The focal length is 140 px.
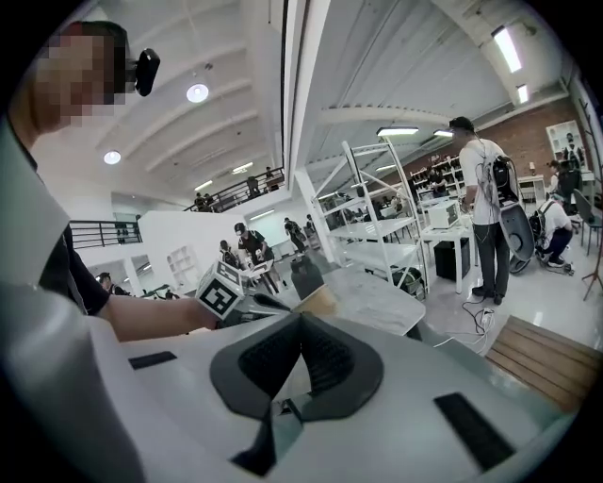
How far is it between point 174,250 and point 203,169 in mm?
4877

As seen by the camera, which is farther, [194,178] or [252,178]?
[194,178]

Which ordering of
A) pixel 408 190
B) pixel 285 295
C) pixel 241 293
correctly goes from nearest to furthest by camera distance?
pixel 241 293, pixel 285 295, pixel 408 190

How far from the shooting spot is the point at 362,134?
2.62 meters

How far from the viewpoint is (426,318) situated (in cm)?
113.5

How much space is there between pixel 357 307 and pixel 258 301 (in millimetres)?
369

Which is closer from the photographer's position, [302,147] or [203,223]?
[302,147]

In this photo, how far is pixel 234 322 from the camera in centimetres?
23.9

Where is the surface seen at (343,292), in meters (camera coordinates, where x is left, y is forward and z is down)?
(-0.185, 0.614, 0.226)

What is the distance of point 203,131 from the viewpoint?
3928 mm

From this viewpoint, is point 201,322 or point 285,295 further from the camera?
point 285,295

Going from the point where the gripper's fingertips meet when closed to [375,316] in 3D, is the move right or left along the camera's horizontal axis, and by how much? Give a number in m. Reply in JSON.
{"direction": "right", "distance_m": 0.239}

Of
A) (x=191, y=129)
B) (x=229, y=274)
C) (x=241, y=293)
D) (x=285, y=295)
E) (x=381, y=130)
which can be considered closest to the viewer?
(x=241, y=293)

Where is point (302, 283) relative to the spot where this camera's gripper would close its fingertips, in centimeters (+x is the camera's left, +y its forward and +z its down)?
(-0.8, 47.6, 11.5)

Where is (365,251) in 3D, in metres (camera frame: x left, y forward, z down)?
(-1.000, 2.175, 0.134)

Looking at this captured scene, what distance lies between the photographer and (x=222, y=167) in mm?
6611

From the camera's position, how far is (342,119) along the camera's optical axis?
1712 mm

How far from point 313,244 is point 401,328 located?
5928 millimetres

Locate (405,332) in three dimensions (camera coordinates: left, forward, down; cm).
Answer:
(-26.8, 28.8, 23.3)

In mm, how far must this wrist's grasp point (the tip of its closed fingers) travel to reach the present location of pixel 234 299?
159

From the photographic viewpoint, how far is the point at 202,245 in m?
3.69

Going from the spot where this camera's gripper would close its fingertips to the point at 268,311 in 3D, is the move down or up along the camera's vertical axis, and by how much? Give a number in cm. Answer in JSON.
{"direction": "down", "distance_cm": 8.2}

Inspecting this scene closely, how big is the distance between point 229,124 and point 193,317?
6675 mm

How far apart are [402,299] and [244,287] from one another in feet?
1.59

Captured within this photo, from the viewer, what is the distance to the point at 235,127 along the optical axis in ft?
14.67

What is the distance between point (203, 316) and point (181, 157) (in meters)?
7.55

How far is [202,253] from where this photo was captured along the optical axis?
12.121 ft
